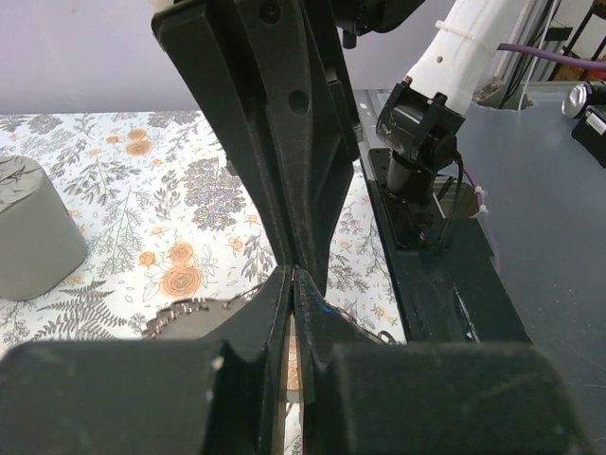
distance from camera to the point at <575, 406>	32.6 cm
far object the point at <199, 303> vs the point at <404, 430>	the point at <199, 303>
nearer of the point at <269, 171> and the point at <590, 91>	the point at <269, 171>
the point at <65, 143> range from camera	59.3 cm
measured depth of the point at <517, 287>	41.1 cm
